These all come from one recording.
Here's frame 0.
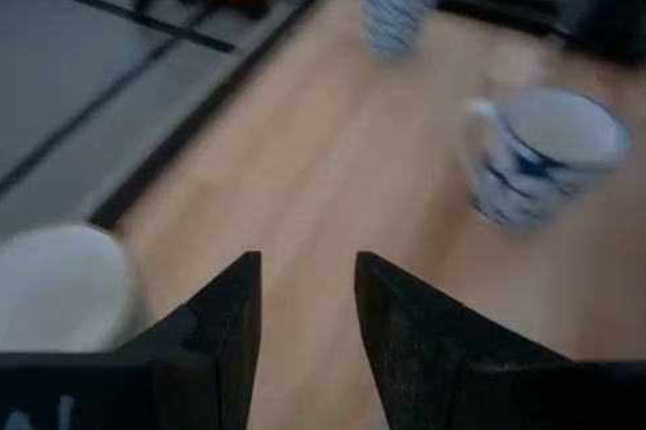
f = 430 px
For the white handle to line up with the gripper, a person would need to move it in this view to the left.
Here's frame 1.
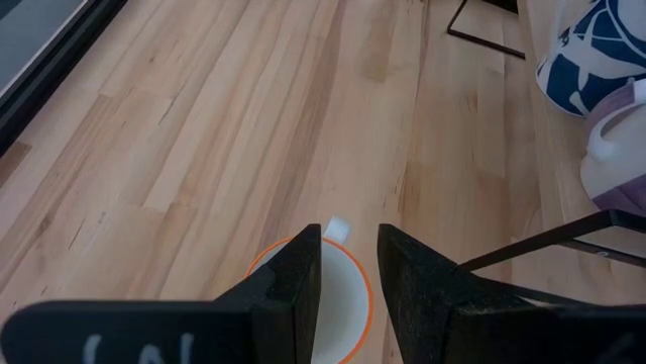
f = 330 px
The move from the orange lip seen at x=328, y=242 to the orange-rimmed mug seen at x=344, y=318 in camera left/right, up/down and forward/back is 10mm to the right, 48mm down and 14mm back.
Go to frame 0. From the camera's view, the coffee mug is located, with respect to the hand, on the right.
